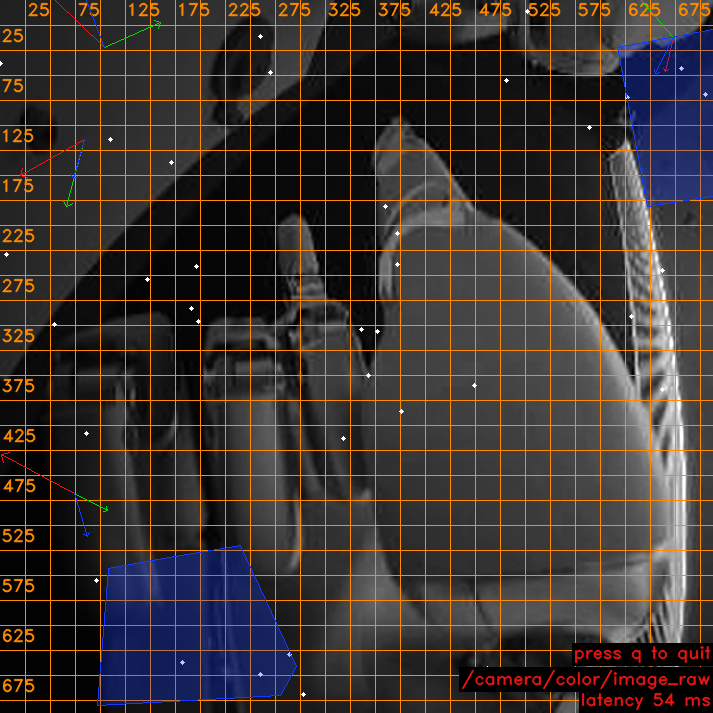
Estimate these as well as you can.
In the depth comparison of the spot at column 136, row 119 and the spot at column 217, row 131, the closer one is the spot at column 136, row 119.
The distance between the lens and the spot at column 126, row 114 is 15.4 cm.
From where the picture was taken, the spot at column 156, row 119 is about 18.2 cm away.
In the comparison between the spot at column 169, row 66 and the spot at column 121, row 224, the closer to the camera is the spot at column 169, row 66.
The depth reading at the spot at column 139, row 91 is 15.1 cm.
